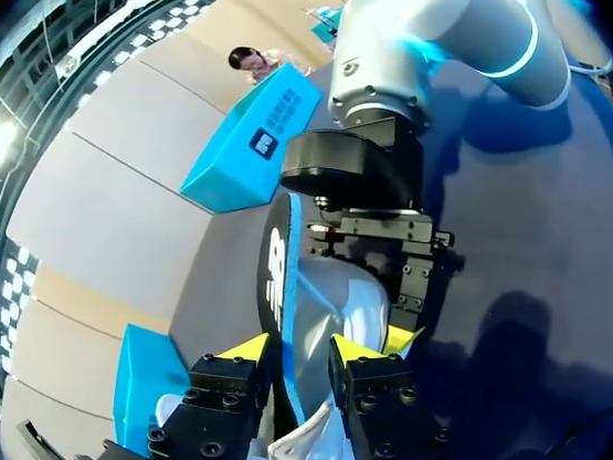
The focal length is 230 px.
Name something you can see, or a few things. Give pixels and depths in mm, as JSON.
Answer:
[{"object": "white crumple", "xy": [302, 446], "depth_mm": 84}]

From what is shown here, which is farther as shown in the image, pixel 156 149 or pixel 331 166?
pixel 156 149

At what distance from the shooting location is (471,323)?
14.3cm

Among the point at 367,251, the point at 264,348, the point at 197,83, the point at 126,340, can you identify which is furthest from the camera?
the point at 197,83

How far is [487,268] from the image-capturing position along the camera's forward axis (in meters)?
0.153

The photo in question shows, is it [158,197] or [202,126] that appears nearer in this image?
[158,197]

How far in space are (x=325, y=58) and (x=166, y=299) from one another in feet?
8.946

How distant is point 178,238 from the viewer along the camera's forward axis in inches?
55.57

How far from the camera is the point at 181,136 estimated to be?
145.4 centimetres

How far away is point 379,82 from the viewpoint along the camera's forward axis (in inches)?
5.78

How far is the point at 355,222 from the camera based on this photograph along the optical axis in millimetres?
174

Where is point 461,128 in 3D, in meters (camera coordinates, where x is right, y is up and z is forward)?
(0.195, 0.131, 0.228)

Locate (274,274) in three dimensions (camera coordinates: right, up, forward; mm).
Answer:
(-18, -25, 128)

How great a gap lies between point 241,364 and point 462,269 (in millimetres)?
187

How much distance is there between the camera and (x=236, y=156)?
1.349 feet

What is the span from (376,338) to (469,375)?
94mm

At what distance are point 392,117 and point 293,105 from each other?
1.410 feet

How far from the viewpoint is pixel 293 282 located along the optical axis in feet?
0.323
